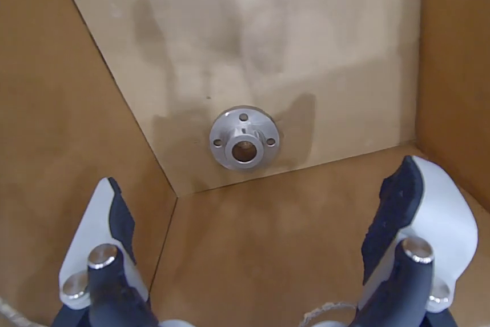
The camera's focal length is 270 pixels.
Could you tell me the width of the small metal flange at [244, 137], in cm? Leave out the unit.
5.6
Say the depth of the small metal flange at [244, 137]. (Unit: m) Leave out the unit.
0.204
